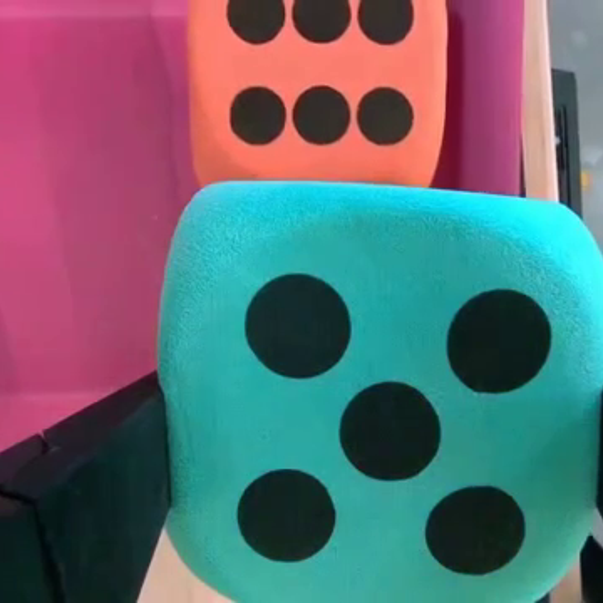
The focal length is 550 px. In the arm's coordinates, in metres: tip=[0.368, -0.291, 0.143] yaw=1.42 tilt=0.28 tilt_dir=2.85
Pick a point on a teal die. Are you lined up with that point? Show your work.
Teal die: at (386, 394)
Where the gripper would land: (387, 392)
Gap right in the picture ≈ -0.004 m
Gap up in the picture ≈ 0.004 m
Picture right, in the arm's axes = (cos(yaw), sin(yaw)) = (cos(1.42), sin(1.42)) = (0.150, 0.989)
Picture up, in the arm's axes = (-sin(yaw), cos(yaw)) = (-0.989, 0.150)
Move = gap right × picture right + gap up × picture up = -0.004 × (0.150, 0.989) + 0.004 × (-0.989, 0.150) = (-0.005, -0.003) m
New position = tip + move = (0.368, -0.291) + (-0.005, -0.003) = (0.363, -0.294) m
Distance to move = √((-0.005)² + (-0.003)²) = 0.006 m
Lined up (within 0.02 m)? 0.006 < 0.02, so yes
